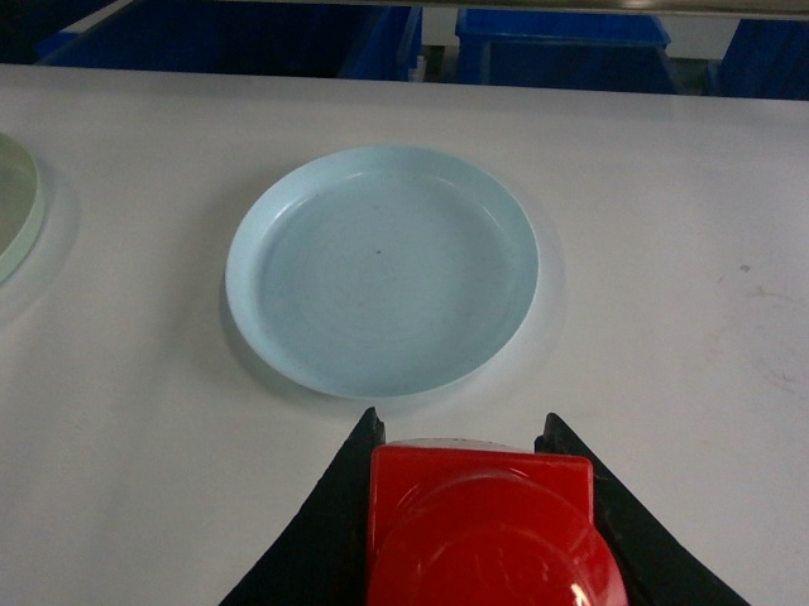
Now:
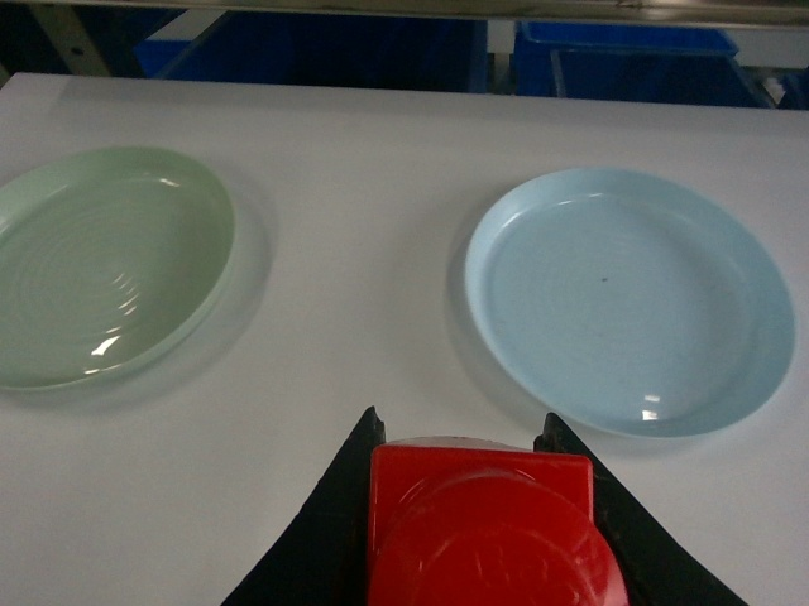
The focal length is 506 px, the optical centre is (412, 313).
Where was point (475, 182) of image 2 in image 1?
[283, 160]
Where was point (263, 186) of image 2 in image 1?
[78, 164]
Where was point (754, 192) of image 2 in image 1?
[558, 170]
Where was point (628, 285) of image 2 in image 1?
[401, 259]
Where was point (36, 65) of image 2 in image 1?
out of view
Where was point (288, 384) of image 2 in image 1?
[47, 349]
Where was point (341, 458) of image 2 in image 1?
on the gripper
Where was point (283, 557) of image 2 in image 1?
on the gripper
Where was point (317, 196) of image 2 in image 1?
[127, 174]
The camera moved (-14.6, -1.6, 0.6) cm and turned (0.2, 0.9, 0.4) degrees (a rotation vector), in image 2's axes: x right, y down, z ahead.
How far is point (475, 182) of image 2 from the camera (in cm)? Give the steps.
Same point in image 1: (283, 160)
Lens distortion: small
Without the rotation = (283, 160) rotated by (-0.2, -0.9, -0.4) degrees = (274, 162)
Shift in x = 274 − 475 = -201 px
Pixels from centre = 274 − 412 = -138 px
Depth = (focal length × move right − pixels from centre × move ahead) ÷ shift = (506 × (-14.6) − (-138) × 0.6) ÷ (-201) = (-7387.6 − (-82.8)) ÷ (-201) = -7304.8 ÷ (-201) = 36.3 cm
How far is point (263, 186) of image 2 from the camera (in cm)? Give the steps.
Same point in image 1: (78, 164)
Lens distortion: small
Without the rotation = (78, 164) rotated by (-0.2, -0.9, -0.4) degrees = (66, 167)
Shift in x = 66 − 263 = -197 px
Pixels from centre = 66 − 412 = -346 px
Depth = (focal length × move right − pixels from centre × move ahead) ÷ shift = (506 × (-14.6) − (-346) × 0.6) ÷ (-197) = (-7387.6 − (-207.6)) ÷ (-197) = -7180 ÷ (-197) = 36.4 cm
